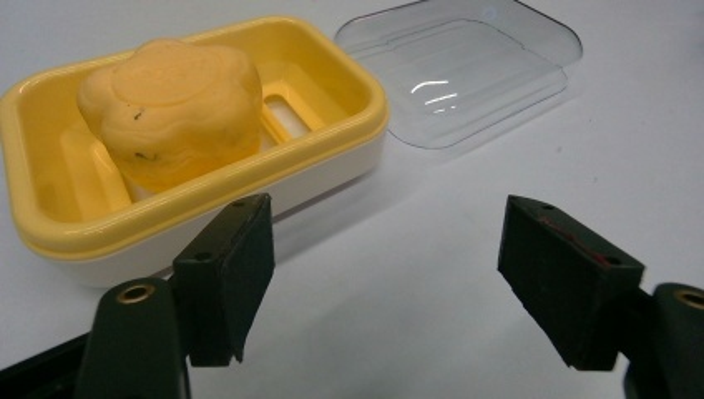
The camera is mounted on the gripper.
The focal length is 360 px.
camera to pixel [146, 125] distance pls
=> 0.114 metres
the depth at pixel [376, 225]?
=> 0.148 metres
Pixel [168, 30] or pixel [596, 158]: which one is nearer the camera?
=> Pixel [596, 158]
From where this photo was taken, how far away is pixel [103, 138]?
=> 0.116 metres
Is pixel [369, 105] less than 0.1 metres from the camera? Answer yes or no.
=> No
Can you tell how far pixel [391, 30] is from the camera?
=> 0.246 metres
